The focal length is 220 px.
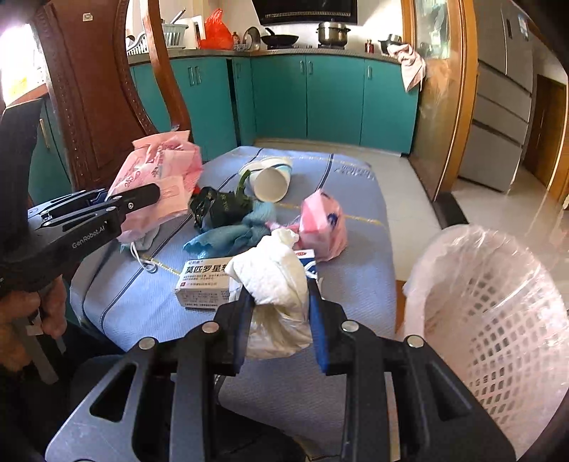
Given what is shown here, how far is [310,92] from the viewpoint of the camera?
4.458 feet

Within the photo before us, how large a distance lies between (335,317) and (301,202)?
0.241 m

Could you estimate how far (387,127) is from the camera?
4.489 feet

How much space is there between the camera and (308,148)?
61.66 inches

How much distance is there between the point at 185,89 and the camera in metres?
0.781

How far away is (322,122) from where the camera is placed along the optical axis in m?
1.500

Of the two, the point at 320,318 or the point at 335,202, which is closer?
the point at 320,318

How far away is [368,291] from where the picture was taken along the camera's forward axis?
19.3 cm

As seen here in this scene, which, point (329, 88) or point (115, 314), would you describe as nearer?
point (115, 314)

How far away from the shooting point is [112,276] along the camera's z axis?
0.728ft

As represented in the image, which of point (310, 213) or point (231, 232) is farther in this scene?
point (231, 232)

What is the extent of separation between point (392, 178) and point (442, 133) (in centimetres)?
46.0

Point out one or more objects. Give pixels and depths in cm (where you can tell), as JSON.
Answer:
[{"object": "white medicine box", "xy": [204, 283], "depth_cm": 18.4}, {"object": "small pink bag", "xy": [321, 227], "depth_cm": 19.2}, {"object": "tipped paper cup", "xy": [270, 181], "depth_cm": 29.9}, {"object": "blue cushion", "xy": [348, 199], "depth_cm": 31.1}, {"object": "blue cloth", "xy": [231, 233], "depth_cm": 23.0}, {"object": "clear bag", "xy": [494, 309]}]

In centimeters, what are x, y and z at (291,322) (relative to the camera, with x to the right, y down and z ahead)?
(0.5, 4.6, 10.3)

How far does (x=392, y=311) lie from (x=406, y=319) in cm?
5.9

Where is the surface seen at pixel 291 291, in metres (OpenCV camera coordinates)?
(0.005, 0.028, 0.100)

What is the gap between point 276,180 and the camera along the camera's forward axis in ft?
0.981

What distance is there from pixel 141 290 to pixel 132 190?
125 mm
